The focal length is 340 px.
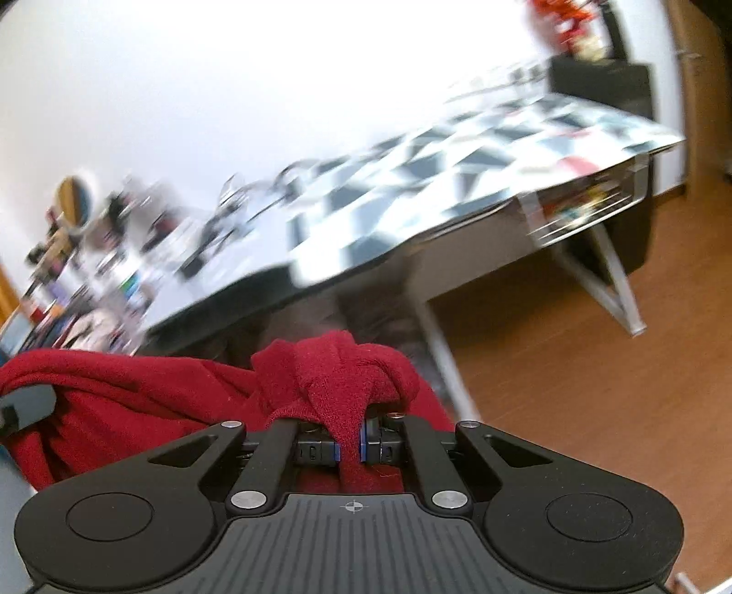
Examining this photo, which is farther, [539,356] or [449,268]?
[449,268]

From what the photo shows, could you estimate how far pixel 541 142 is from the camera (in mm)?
524

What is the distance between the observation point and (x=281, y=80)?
752mm

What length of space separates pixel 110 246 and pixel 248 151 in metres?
0.490

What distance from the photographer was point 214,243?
728 mm

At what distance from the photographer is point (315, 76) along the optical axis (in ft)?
2.489

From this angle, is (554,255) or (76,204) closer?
(76,204)

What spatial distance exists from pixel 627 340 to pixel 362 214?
103.6 centimetres

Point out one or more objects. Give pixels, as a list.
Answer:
- red garment (137, 392)

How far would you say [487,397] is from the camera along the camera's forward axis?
1.017 meters

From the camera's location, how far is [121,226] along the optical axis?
0.798 meters

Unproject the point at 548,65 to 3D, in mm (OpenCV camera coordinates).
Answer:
(664, -844, 750)

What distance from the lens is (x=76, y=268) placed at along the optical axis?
805 mm

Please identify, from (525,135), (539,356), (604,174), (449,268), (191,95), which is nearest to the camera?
(604,174)

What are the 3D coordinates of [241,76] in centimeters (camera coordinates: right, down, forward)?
(-29.3, -65.9, 72.4)

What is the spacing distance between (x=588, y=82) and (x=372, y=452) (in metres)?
1.220

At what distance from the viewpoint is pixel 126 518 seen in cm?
4.4

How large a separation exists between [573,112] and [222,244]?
36.54 inches
